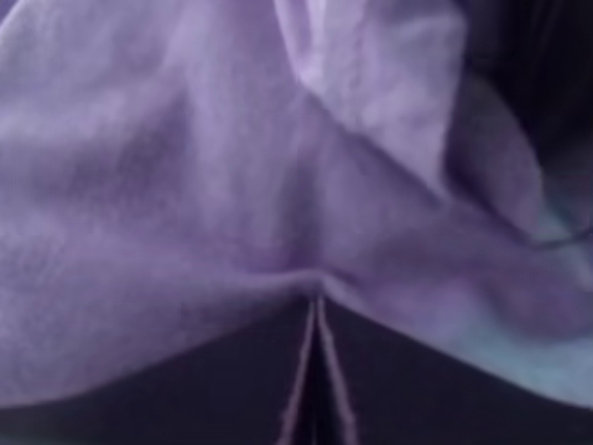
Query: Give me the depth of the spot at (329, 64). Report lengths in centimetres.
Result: Around 9 cm
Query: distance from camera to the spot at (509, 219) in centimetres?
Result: Around 10 cm
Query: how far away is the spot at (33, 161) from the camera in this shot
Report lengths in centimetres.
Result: Around 11 cm
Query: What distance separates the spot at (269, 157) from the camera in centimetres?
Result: Around 11 cm
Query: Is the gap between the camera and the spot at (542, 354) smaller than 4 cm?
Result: Nope
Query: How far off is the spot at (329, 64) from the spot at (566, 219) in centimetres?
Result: Around 5 cm
